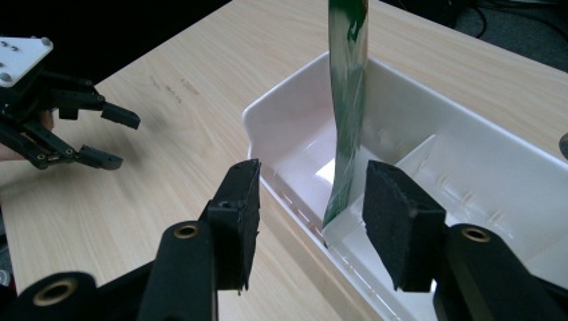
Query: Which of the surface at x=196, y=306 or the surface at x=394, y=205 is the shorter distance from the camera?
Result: surface at x=196, y=306
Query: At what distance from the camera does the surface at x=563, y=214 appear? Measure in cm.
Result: 19.6
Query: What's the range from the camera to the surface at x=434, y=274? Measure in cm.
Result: 7.3
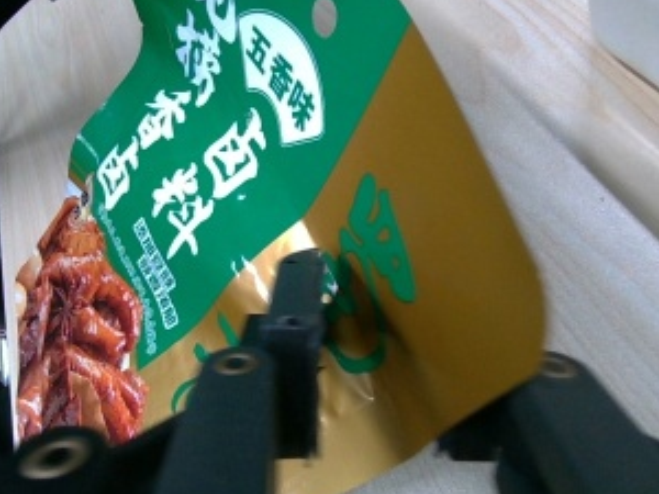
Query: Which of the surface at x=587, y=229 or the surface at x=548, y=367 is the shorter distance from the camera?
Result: surface at x=548, y=367
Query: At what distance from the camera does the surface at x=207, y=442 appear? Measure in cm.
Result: 5.4
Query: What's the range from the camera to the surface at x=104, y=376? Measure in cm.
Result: 17.6
